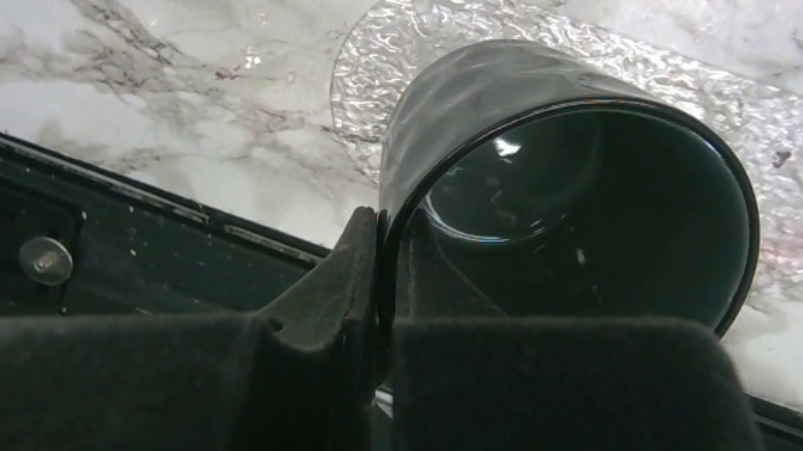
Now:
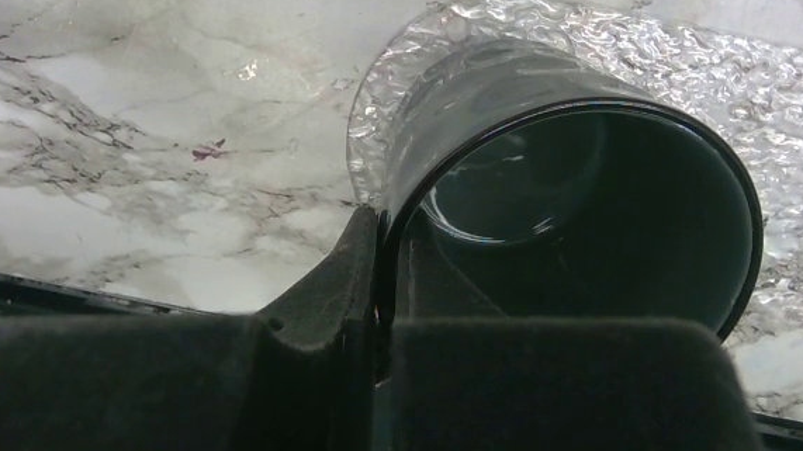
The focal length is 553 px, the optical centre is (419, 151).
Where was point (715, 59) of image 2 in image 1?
[609, 52]
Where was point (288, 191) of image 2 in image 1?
[283, 113]
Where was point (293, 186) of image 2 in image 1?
[287, 109]
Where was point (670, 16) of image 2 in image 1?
[577, 15]
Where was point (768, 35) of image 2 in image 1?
[649, 39]
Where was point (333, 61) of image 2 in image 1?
[330, 16]
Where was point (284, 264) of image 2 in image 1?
[271, 173]
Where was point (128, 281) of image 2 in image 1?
[149, 171]
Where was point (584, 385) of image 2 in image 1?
on the gripper
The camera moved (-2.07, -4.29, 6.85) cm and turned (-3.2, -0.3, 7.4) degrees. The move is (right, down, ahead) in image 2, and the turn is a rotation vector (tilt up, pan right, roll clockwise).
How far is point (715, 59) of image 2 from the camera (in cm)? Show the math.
In image 1: (609, 52)
Lens distortion: small
With the camera's turn undone = (609, 52) rotated by (3.2, 0.3, -7.4) degrees = (598, -5)
Shift in x = 598 - 715 = -117 px
Pixels from centre = 598 - 419 = 179 px
Depth = (focal length * move right - pixels from centre * move ahead) / shift = (553 * (-2.07) - 179 * 6.85) / (-117) = (-1144.71 - 1226.15) / (-117) = -2370.86 / (-117) = 20.3 cm
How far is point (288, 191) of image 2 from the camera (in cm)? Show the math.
In image 1: (283, 113)
Lens distortion: small
With the camera's turn undone = (283, 113) rotated by (3.2, 0.3, -7.4) degrees = (280, 100)
Shift in y = 100 - 191 = -91 px
Pixels from centre = 100 - 151 = -51 px
Depth = (focal length * move down - pixels from centre * move ahead) / shift = (553 * (-4.29) - (-51) * 6.85) / (-91) = (-2372.37 - (-349.35)) / (-91) = -2023.02 / (-91) = 22.2 cm
